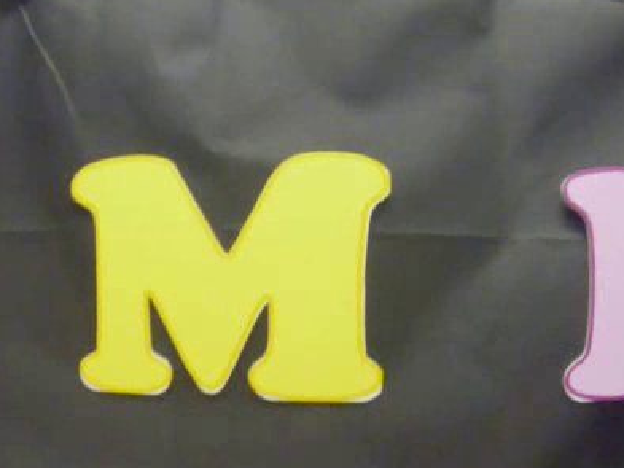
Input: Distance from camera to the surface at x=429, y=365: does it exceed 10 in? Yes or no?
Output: yes
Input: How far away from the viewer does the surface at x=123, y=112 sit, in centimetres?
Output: Approximately 52.6 cm.
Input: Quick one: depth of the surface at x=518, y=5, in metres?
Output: Estimated at 0.532 m.
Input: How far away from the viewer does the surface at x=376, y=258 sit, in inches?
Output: About 20.2 in.
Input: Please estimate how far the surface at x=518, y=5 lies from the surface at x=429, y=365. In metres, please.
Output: Somewhere around 0.499 m.
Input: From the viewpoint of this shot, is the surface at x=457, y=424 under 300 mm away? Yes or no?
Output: no
